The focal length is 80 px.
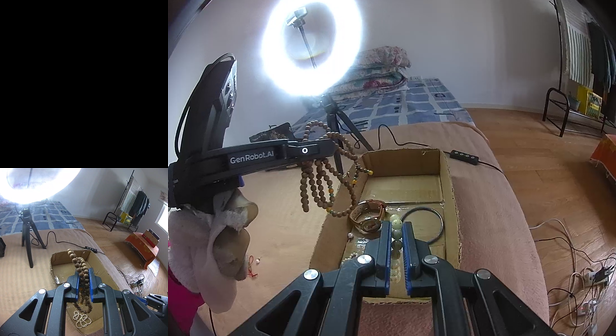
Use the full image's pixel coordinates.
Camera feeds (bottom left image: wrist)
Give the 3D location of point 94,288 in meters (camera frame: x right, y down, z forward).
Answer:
(0.011, 0.036, 0.072)

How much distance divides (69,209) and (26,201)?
4.913 ft

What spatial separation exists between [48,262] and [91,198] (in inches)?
66.33

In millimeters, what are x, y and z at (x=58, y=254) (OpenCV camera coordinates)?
(-85, 8, 261)

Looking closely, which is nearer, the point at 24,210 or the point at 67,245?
the point at 24,210

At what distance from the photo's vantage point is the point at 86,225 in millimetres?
1494

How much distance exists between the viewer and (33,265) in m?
0.256

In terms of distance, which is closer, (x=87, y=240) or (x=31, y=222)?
(x=31, y=222)

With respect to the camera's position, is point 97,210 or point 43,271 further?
point 97,210

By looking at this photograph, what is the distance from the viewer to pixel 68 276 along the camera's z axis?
0.269 m

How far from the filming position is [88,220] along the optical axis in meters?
1.718

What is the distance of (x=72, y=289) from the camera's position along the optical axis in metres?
0.075

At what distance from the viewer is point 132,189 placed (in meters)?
1.151

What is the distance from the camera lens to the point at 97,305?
220 millimetres

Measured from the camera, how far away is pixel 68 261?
306 millimetres

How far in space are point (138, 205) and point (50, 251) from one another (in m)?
2.230

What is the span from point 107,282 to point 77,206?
1.618 m

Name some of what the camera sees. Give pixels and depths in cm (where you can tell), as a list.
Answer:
- pearl strand [82,320]
- black tripod [26,240]: 21.0 cm
- open cardboard box [52,261]
